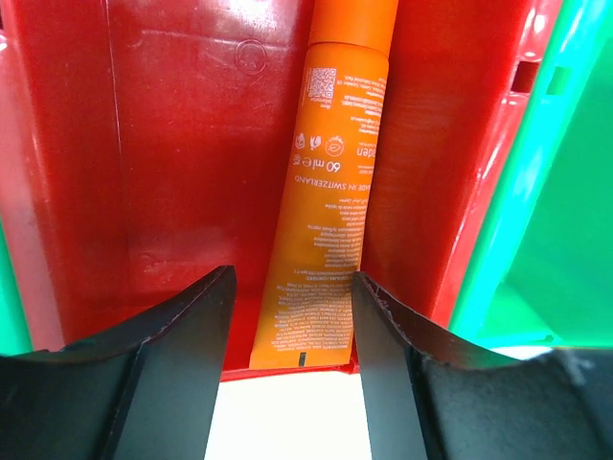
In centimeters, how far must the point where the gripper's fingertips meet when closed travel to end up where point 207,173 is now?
5.6

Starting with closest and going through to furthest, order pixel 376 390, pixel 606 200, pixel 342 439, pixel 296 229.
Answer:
pixel 376 390 < pixel 296 229 < pixel 606 200 < pixel 342 439

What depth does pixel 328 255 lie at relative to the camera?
0.467 feet

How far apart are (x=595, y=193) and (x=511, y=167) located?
0.121 metres

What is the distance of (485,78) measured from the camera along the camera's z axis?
0.097 m

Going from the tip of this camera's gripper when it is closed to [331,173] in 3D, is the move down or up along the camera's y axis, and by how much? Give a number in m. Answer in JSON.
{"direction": "up", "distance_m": 0.038}

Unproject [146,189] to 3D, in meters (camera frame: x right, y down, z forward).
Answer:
(-0.065, -0.018, 0.153)

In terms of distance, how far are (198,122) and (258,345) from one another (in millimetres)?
92

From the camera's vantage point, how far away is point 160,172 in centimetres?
15.2

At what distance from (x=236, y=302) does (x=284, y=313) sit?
0.047 meters

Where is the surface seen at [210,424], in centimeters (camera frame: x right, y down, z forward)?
(-3.0, 6.0, 11.8)

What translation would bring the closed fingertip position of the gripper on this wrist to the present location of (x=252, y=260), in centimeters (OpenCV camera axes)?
(-2.0, -0.5, 3.3)

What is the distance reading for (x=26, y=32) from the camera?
0.209 feet

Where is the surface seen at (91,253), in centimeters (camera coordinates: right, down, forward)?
(-6.0, 0.5, 10.5)

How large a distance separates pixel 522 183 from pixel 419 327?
5.3 cm

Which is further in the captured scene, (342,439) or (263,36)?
(342,439)

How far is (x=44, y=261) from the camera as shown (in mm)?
79

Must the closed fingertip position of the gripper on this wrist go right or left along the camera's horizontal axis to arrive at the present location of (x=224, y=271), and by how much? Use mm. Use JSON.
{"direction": "left", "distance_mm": 24}

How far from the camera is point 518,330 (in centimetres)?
20.6

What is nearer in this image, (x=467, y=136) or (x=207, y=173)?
(x=467, y=136)

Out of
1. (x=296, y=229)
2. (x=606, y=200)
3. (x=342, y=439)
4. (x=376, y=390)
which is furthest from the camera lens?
(x=342, y=439)

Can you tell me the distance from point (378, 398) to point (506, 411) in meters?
0.055

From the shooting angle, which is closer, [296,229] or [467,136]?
[467,136]

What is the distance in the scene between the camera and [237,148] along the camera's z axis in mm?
156

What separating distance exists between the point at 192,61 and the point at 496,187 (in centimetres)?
11.2

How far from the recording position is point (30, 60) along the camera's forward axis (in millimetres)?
66

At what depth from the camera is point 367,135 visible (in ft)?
0.429
